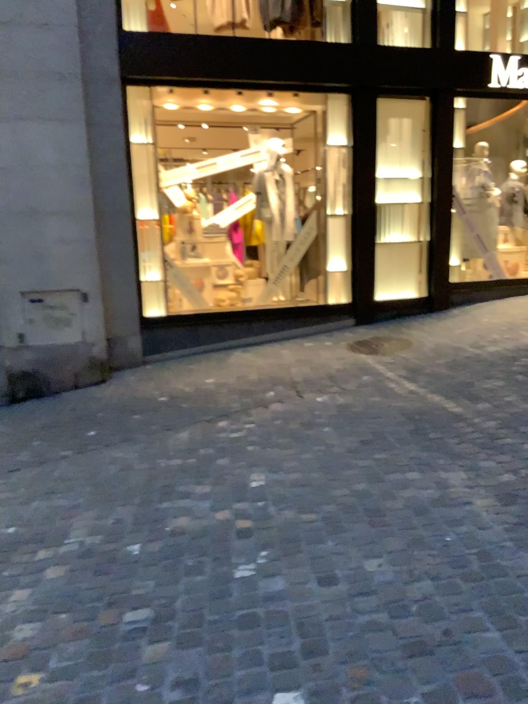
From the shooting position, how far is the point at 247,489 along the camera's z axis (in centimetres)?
313

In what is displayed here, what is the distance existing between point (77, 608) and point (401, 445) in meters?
2.00

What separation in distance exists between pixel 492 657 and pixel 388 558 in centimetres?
62

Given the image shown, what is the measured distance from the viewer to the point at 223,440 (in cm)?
400

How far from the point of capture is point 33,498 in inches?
135

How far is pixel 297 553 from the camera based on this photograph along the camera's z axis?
2.43 metres

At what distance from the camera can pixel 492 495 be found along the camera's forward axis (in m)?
2.71

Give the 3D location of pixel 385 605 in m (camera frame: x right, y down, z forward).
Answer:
(0.42, 0.89, 2.01)

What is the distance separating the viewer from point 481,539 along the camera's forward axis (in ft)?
7.71

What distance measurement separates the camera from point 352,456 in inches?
134

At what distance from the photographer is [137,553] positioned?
261 cm

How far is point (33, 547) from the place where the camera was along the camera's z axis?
2809 millimetres

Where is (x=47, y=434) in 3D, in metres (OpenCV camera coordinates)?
(-1.68, 0.70, 4.58)

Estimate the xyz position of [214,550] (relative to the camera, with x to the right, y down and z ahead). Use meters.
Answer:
(-0.21, 0.89, 2.53)

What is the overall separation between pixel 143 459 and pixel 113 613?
5.49 feet

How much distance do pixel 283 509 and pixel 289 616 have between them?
2.74 ft

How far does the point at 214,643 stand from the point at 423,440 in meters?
1.97
